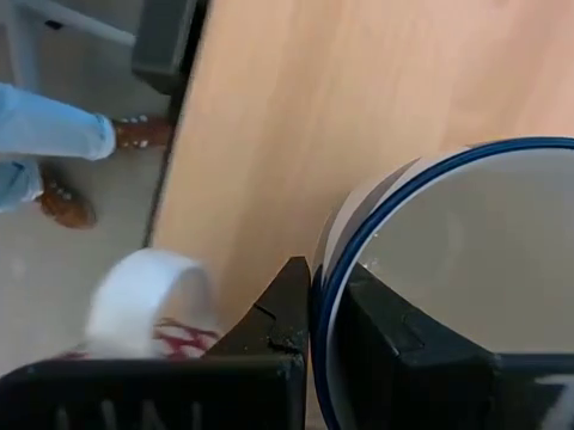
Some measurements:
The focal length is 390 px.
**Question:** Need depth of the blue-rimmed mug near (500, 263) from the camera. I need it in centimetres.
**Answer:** 12.3 cm

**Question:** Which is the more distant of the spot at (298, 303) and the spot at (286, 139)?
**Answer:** The spot at (286, 139)

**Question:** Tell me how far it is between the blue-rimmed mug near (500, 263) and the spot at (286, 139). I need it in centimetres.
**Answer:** 10.7 cm

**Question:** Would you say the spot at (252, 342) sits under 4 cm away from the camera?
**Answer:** Nope

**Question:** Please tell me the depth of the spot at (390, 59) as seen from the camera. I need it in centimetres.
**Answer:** 18.5 cm

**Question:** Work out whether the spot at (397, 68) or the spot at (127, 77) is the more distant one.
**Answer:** The spot at (127, 77)

